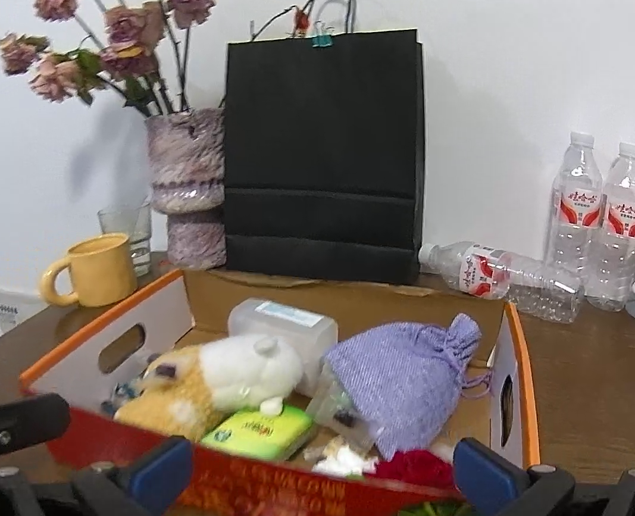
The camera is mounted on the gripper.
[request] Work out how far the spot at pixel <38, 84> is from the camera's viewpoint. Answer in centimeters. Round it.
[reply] About 48 centimeters.
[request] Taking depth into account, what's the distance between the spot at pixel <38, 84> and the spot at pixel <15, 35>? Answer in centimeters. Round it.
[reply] About 16 centimeters.
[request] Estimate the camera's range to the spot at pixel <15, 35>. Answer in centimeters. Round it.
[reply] About 51 centimeters.
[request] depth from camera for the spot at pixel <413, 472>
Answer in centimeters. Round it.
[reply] About 21 centimeters.
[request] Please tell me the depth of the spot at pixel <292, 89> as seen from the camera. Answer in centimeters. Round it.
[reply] About 52 centimeters.
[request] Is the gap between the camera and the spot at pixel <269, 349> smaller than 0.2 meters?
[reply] No.
